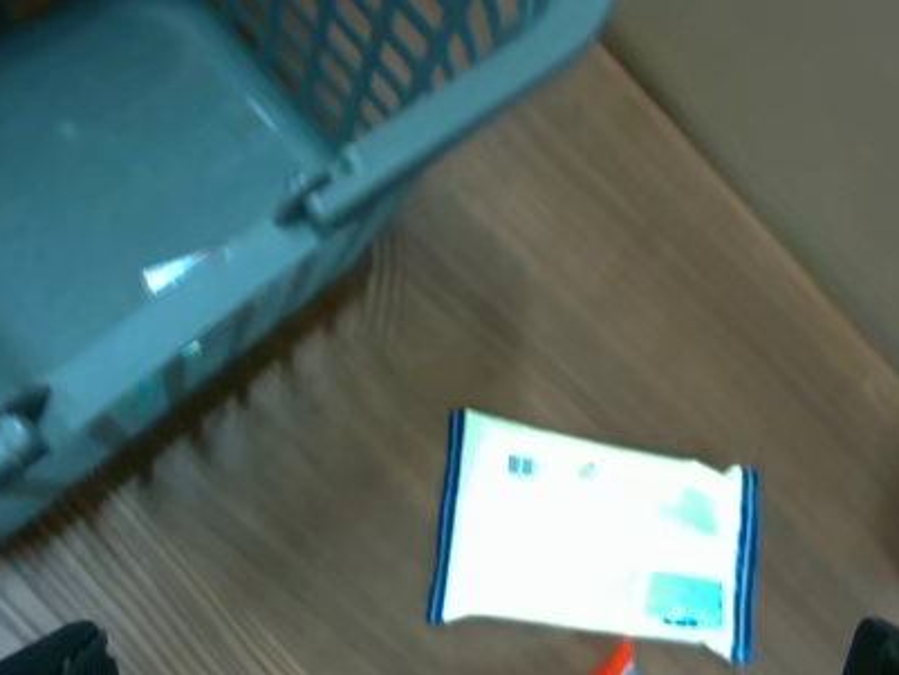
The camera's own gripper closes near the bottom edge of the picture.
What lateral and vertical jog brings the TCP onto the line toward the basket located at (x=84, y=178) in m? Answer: Left 0.24 meters and up 0.00 meters
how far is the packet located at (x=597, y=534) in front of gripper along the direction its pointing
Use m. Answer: 0.33 meters
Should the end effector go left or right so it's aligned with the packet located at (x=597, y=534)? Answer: Right
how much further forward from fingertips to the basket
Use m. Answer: 0.37 meters
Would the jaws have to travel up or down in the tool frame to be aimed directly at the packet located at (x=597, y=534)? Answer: Down
